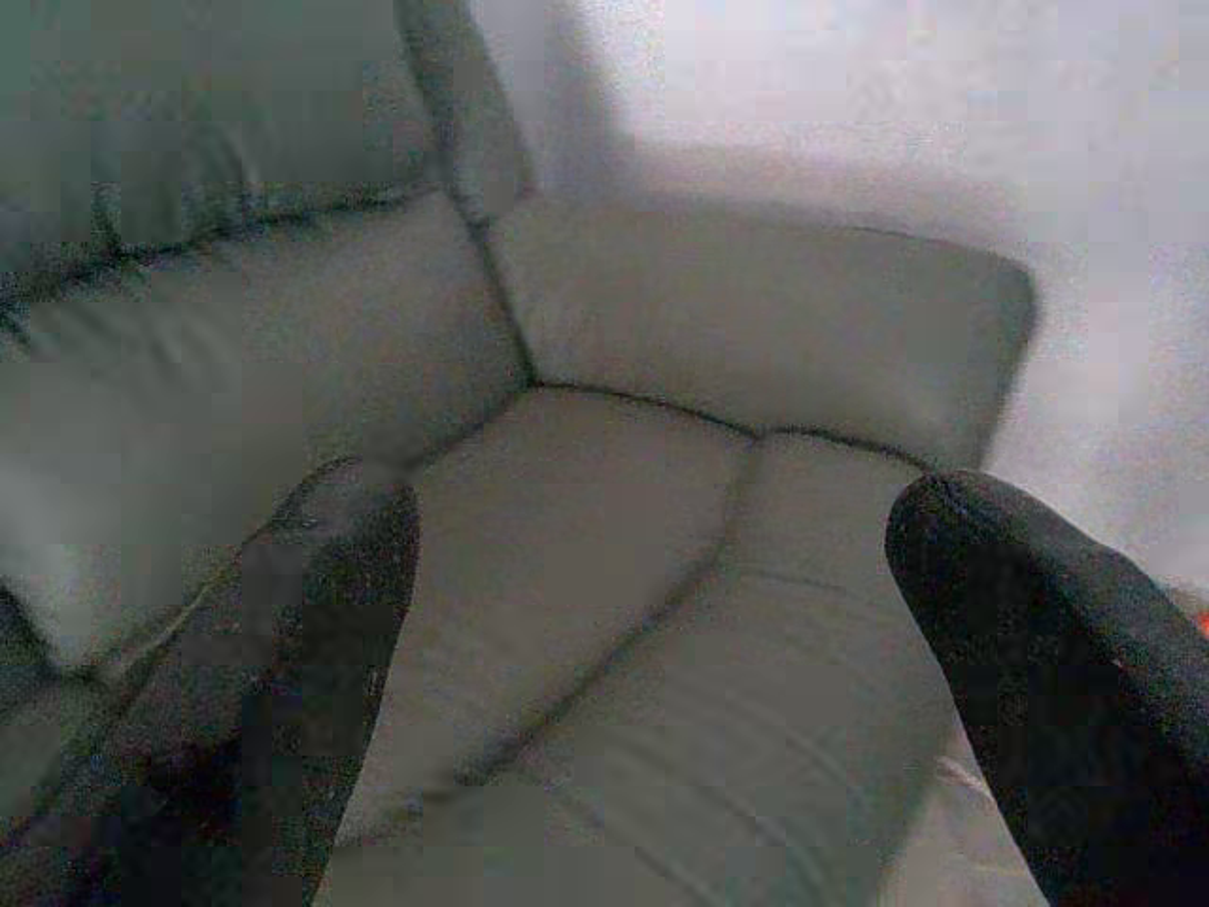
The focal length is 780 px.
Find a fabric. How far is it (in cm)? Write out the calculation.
Pixel: (762, 325)
Opposite edges: (734, 421), (772, 223)
Apparent span = √((772 - 734)² + (421 - 223)²) = 202 px
True span ≈ 21.9 cm
Distance = focal length · true span / apparent span = 780 · 21.9 / 202 = 84.6 cm
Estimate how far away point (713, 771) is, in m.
0.49
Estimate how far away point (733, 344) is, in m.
0.81
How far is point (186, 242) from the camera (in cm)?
70.7
